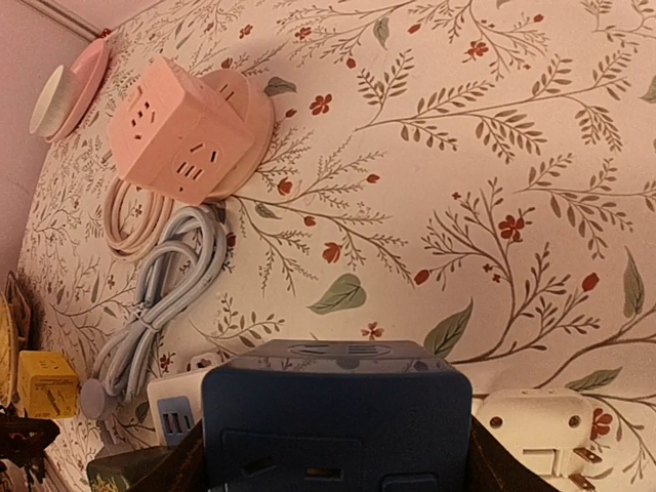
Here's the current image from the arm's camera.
| measured depth of the spot at pixel (x=302, y=267) | 20.1 cm |
| closest to lens, the spot at pixel (x=582, y=451) or the spot at pixel (x=362, y=40) | the spot at pixel (x=582, y=451) |
| straight-line distance the spot at pixel (x=362, y=40) to the spot at pixel (x=582, y=451) | 27.2 cm |
| depth at the spot at pixel (x=587, y=48) | 14.6 cm |
| the spot at pixel (x=549, y=382) range from camera | 13.1 cm |
| the spot at pixel (x=410, y=269) z distance from camera | 17.3 cm |
